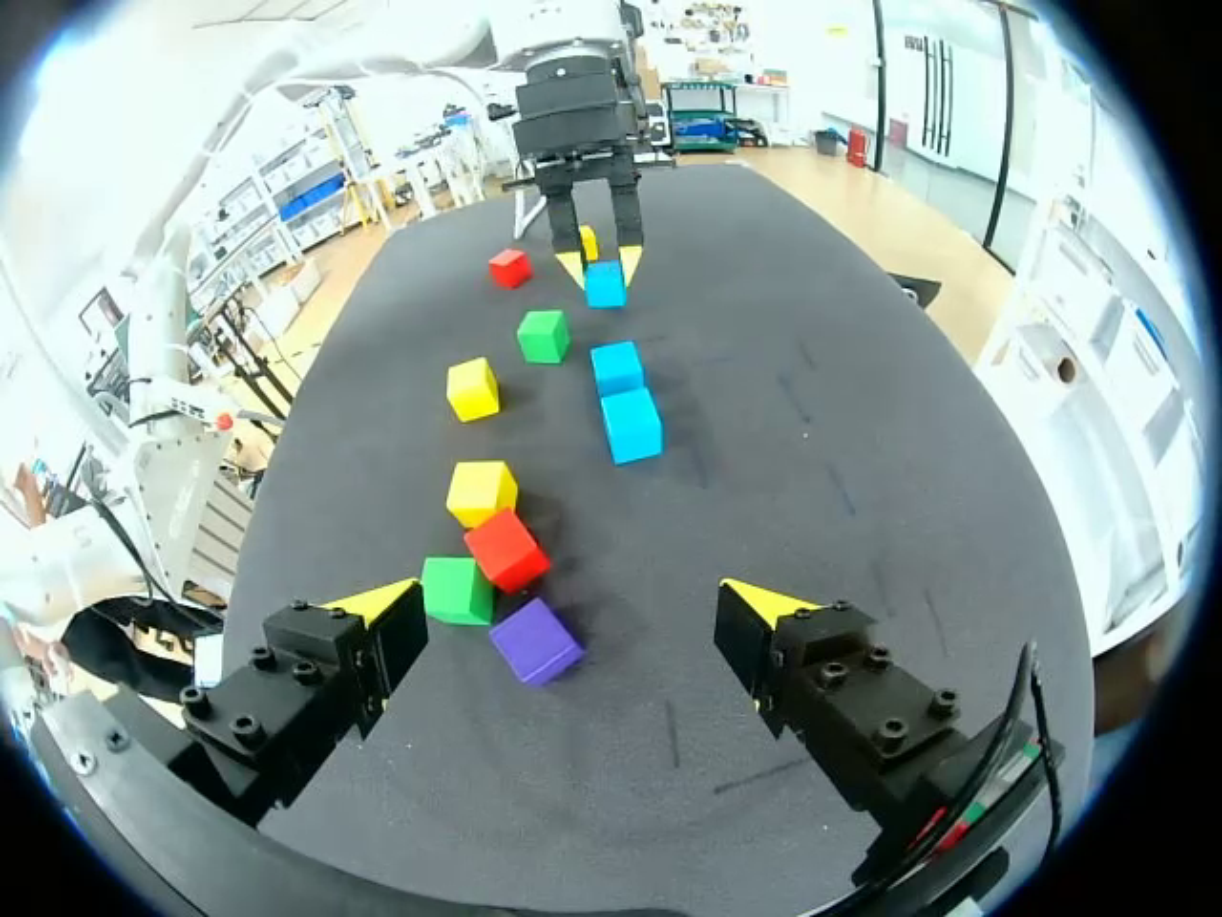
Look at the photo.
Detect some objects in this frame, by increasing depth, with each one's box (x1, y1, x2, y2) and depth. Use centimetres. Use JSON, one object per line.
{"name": "purple cube", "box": [491, 598, 584, 686], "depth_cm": 16.3}
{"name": "green cube", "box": [422, 558, 493, 625], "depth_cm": 18.3}
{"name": "red cube", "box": [464, 508, 550, 592], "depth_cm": 19.4}
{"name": "yellow cube", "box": [447, 460, 517, 529], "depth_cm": 21.6}
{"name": "yellow cube", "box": [447, 357, 500, 422], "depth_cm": 27.0}
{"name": "green cube", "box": [517, 309, 569, 365], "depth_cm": 29.3}
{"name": "red cube", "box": [489, 248, 533, 288], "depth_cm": 38.1}

